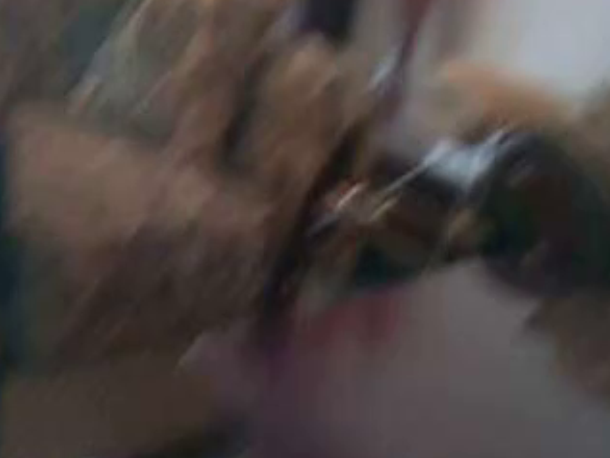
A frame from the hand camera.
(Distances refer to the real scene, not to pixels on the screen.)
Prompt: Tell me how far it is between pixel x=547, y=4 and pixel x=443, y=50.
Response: Approx. 0.37 metres.

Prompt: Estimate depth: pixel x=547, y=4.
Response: Approx. 2.50 metres.

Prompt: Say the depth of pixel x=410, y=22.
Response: Approx. 2.75 metres.

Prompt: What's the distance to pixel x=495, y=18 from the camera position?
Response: Approx. 2.54 metres.

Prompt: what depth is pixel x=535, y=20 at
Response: Approx. 2.49 metres.

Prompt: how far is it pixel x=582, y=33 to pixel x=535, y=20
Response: Approx. 0.16 metres.

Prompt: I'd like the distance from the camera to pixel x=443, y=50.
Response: Approx. 2.57 metres.

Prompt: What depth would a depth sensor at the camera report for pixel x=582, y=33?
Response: Approx. 2.42 metres.

